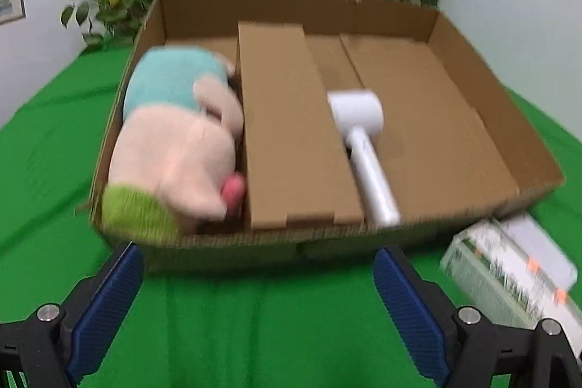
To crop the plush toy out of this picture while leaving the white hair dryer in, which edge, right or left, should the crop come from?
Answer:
Left
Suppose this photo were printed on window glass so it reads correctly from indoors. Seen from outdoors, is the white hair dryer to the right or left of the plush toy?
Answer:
Left
